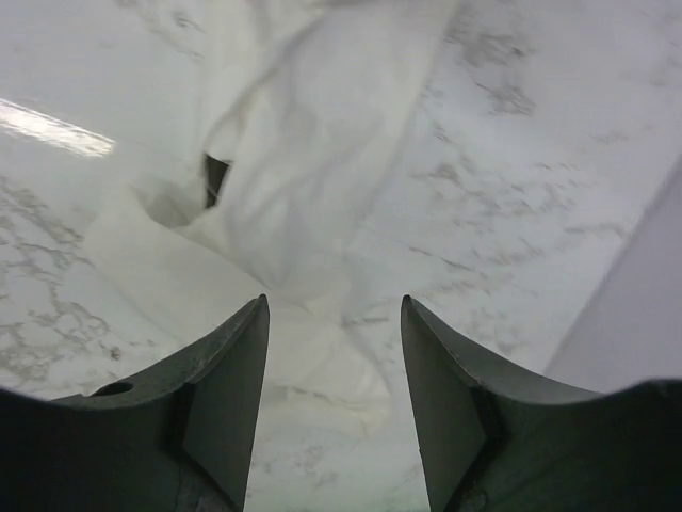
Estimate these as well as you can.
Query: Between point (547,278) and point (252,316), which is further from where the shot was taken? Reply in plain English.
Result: For point (252,316) versus point (547,278), the deeper object is point (547,278).
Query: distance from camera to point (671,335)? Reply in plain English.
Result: The estimated depth of point (671,335) from the camera is 42 centimeters.
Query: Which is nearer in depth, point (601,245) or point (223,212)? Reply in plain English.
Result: When point (601,245) and point (223,212) are compared by distance to the camera, the closer is point (223,212).
